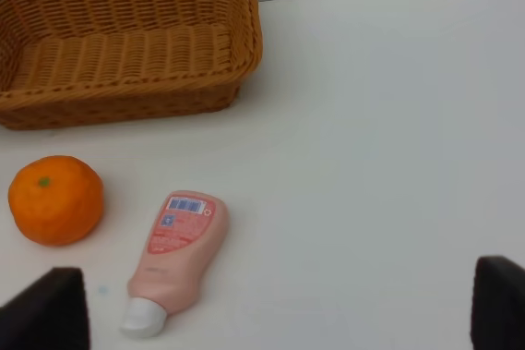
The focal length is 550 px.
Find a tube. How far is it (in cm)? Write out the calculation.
Position in the image: (176, 258)
Opposite edges: (141, 337), (205, 195)
Size in the image = sqrt((205 - 141)^2 + (337 - 195)^2) = 156 px
True size ≈ 10.8 cm
Distance = focal length * true size / size in the image = 550 * 10.8 / 156 = 38.1 cm
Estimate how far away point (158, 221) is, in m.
0.409
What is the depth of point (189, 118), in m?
0.509
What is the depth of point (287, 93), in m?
0.517
